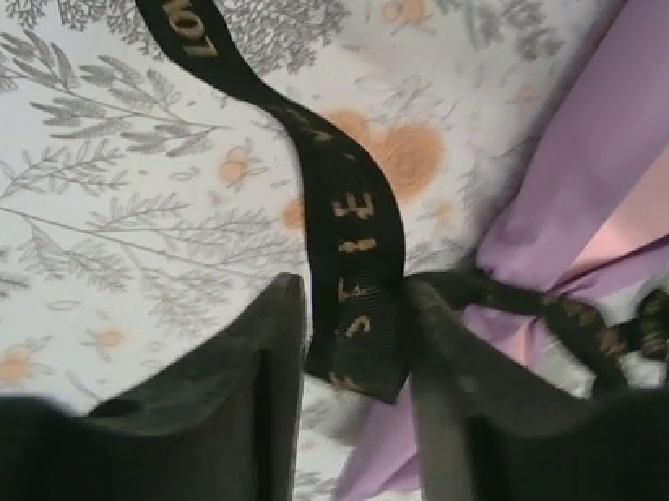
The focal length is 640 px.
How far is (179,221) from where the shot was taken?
282 mm

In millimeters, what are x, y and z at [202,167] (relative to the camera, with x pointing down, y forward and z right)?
(-36, 273, -57)

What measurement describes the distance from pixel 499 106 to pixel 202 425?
0.967ft

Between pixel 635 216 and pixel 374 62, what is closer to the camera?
pixel 374 62

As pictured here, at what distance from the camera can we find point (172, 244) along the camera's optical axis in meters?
0.286

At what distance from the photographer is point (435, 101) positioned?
308 mm

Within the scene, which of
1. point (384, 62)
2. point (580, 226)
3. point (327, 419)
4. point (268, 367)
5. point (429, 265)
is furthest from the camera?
point (327, 419)

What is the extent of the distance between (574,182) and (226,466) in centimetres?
27.4

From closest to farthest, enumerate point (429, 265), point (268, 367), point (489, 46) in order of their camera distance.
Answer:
point (268, 367)
point (489, 46)
point (429, 265)

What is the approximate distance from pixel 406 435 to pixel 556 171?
0.169 metres

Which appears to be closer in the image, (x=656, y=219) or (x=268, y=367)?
(x=268, y=367)

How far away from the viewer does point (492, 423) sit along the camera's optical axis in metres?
0.064

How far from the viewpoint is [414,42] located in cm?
28.5

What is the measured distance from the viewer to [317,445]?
41.0cm

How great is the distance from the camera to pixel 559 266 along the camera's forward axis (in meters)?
0.342

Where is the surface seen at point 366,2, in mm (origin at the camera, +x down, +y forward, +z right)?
(-106, 264, 14)

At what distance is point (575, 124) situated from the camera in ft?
0.981

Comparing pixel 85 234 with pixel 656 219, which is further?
pixel 656 219

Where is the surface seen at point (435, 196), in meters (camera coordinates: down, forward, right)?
(-0.029, 0.342, 0.055)

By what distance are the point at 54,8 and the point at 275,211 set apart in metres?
0.128

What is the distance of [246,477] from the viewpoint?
0.266 ft

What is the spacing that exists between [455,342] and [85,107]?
19.1cm

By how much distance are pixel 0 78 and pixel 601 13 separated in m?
0.286
